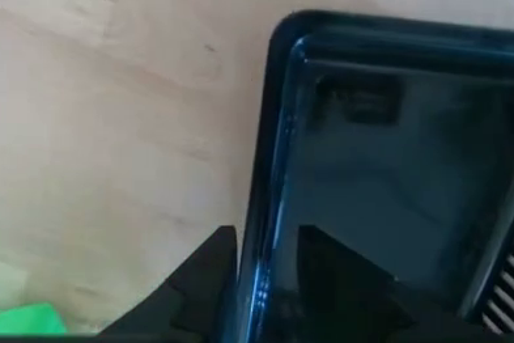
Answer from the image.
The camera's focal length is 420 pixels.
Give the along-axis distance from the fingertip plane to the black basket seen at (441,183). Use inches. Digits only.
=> 1.6
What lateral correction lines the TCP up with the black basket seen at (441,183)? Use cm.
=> right by 6.4
